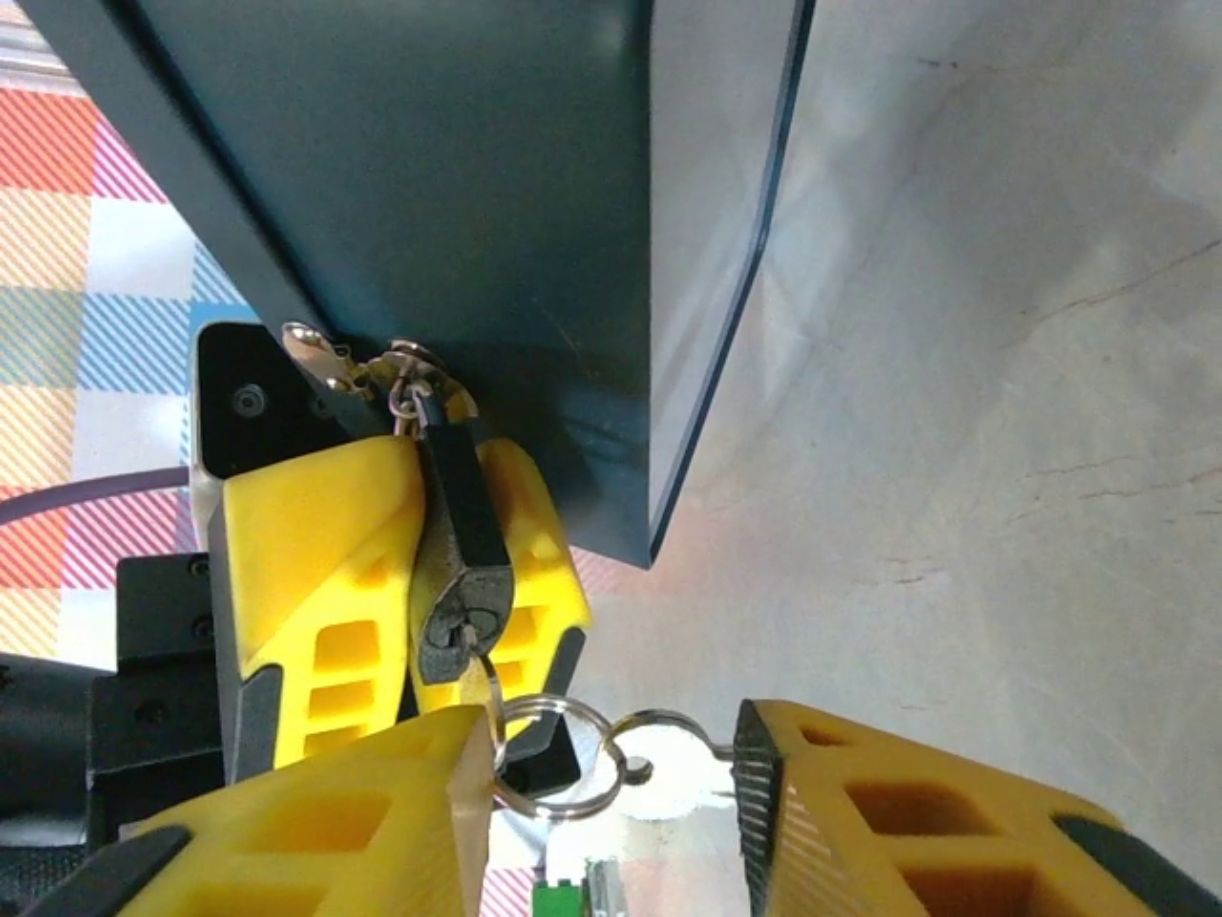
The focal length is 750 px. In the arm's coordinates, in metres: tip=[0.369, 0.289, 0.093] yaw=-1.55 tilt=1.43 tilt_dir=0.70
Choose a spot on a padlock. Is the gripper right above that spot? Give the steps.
Padlock: at (464, 574)
Where the gripper would land: (1145, 745)
Offset right in the image ~ -0.006 m
Offset up in the image ~ 0.022 m
Image right, in the arm's axes = (cos(yaw), sin(yaw)) = (cos(-1.55), sin(-1.55)) = (0.021, -1.000)
Image up, in the arm's axes = (-sin(yaw), cos(yaw)) = (1.000, 0.021)
Move = offset right * image right + offset up * image up = -0.006 * (0.021, -1.000) + 0.022 * (1.000, 0.021) = (0.022, 0.006) m
Target = tip + move = (0.369, 0.289) + (0.022, 0.006) = (0.391, 0.295) m
Distance to move = sqrt(0.022**2 + 0.006**2) = 0.023 m
Lined up (within 0.02 m)? 0.023 >= 0.02, so no
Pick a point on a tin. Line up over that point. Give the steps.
Tin: at (478, 191)
Where the gripper would land: (1145, 745)
Offset right in the image ~ 0.026 m (as if seen from straight overhead; perspective puts the point's pixel left of the landing spot)
Offset up in the image ~ 0.059 m
Image right, in the arm's axes = (cos(yaw), sin(yaw)) = (cos(-1.55), sin(-1.55)) = (0.021, -1.000)
Image up, in the arm's axes = (-sin(yaw), cos(yaw)) = (1.000, 0.021)
Move = offset right * image right + offset up * image up = 0.026 * (0.021, -1.000) + 0.059 * (1.000, 0.021) = (0.060, -0.025) m
Target = tip + move = (0.369, 0.289) + (0.060, -0.025) = (0.429, 0.264) m
Distance to move = sqrt(0.060**2 + (-0.025)**2) = 0.065 m
Lined up before the move (within 0.02 m)? 0.065 >= 0.02, so no
